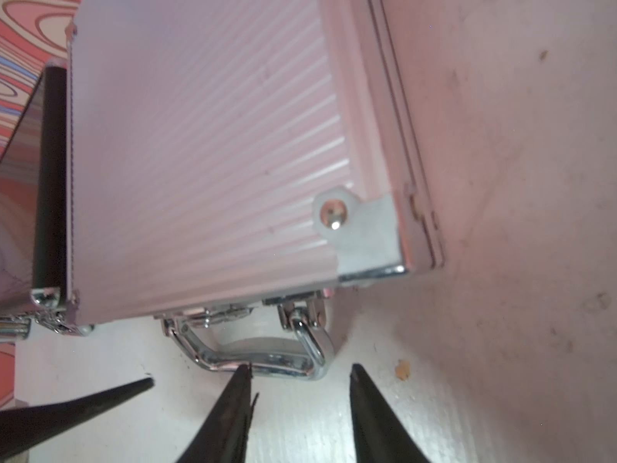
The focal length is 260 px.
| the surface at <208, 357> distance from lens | 6.6 in |
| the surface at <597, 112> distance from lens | 3.4 in |
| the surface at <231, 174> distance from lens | 3.6 in |
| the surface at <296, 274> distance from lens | 2.9 in |
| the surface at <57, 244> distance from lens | 8.0 in |
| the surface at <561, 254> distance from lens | 3.5 in |
